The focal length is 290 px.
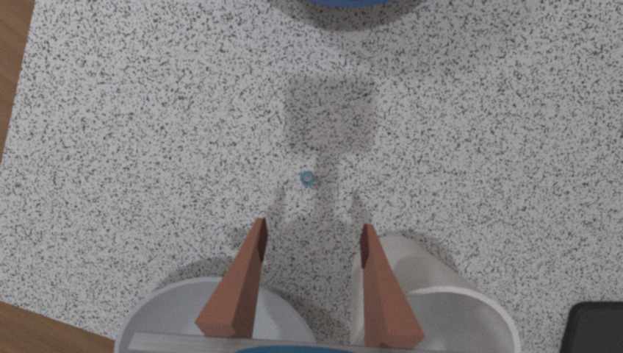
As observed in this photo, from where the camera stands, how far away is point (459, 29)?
189 mm

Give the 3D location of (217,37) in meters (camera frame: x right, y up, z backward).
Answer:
(-0.061, 0.090, -0.188)

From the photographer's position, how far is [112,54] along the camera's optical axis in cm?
19.0

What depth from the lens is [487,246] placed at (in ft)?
0.735

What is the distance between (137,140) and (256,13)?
118 millimetres

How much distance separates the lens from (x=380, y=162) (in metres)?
0.208

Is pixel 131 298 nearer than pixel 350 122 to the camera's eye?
No

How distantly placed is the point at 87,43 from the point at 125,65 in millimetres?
26

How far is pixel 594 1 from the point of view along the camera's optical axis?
0.610ft

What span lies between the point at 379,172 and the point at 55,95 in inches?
8.89

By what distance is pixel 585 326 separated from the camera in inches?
9.12

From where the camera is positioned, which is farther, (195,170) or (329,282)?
(329,282)

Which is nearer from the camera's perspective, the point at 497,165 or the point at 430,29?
the point at 430,29

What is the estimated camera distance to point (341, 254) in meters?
0.224

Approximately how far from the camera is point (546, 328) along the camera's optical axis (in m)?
0.241

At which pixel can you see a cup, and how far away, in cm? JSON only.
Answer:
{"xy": [438, 309], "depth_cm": 20.4}

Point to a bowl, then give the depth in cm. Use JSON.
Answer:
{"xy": [189, 304], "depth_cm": 22.6}

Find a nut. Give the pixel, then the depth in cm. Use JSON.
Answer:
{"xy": [309, 182], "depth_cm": 20.7}

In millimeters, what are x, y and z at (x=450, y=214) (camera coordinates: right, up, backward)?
(103, -28, -218)

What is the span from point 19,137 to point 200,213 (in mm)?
132
